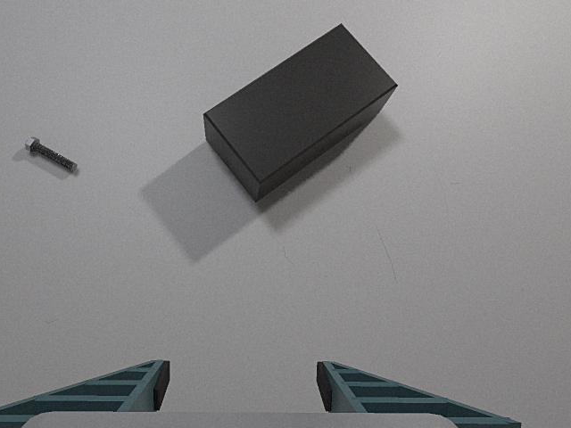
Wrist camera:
[request] Is the bolt at pixel (48, 152) more than 8 in from where the picture was taken? Answer yes or no.
[reply] yes
[request] Guess how far the block at pixel (297, 111) is from the lens.
[reply] ~9.7 in
[request] Looking at this photo, what's the depth of the surface at (242, 42)?
[reply] ~11.5 in
[request] Could you estimate how far the surface at (9, 301) is from the camera?
[reply] ~9.3 in
